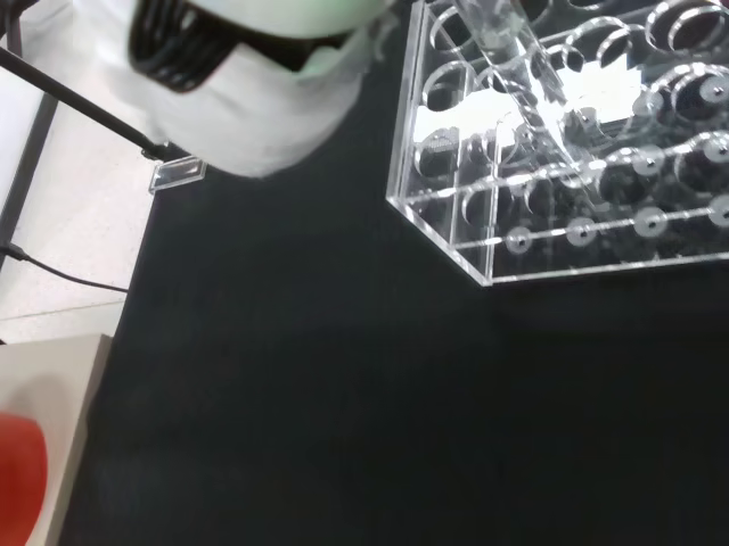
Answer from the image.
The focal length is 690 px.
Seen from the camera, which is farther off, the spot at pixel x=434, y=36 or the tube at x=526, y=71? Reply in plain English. Probably the spot at pixel x=434, y=36.
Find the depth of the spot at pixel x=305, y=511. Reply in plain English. That's 28.3 cm.
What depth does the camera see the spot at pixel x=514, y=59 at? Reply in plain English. The depth is 21.0 cm.
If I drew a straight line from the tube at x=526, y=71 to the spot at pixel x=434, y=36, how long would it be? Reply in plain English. I'd say 5.5 cm.
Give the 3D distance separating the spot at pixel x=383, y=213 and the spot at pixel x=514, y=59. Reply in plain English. Estimated: 12.3 cm.
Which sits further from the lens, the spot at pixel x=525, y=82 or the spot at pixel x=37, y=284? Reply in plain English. The spot at pixel x=37, y=284 is further away.
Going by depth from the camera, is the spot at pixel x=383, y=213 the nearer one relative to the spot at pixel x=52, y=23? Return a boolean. true
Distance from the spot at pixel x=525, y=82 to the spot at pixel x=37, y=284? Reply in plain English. Somewhere around 206.0 cm.
